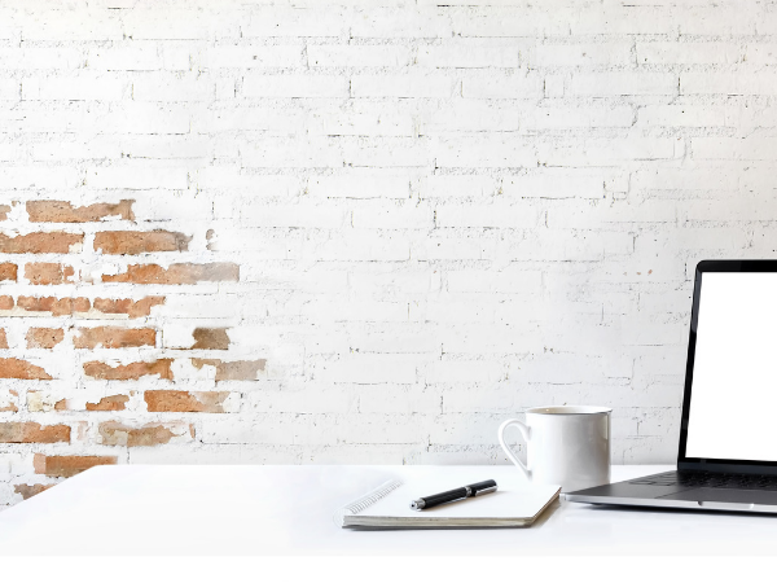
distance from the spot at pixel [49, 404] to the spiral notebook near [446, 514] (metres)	0.57
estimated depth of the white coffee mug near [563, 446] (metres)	1.33
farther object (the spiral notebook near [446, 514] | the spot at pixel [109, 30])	spot at pixel [109, 30]
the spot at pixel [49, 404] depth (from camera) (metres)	1.52
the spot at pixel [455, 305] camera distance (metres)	1.52
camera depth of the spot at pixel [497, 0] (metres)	1.51
